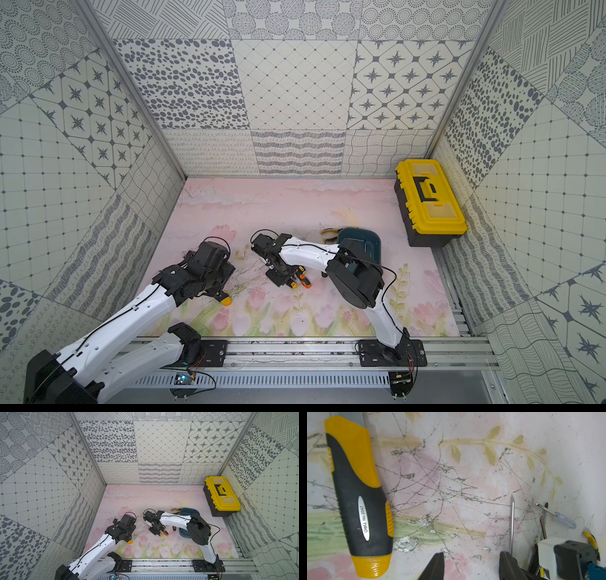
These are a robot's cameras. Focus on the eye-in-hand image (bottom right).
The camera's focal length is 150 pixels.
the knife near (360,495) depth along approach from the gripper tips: 4.3 centimetres
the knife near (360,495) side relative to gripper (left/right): left
